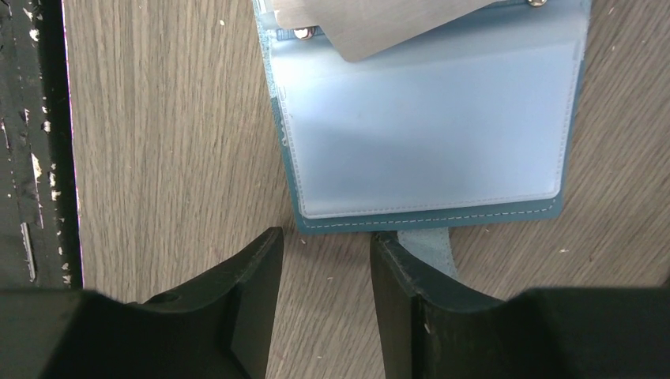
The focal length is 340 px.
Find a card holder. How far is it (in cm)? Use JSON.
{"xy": [424, 128], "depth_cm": 11.6}
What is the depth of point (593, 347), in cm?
3.1
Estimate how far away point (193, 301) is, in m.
0.07
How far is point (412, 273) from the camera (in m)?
0.09
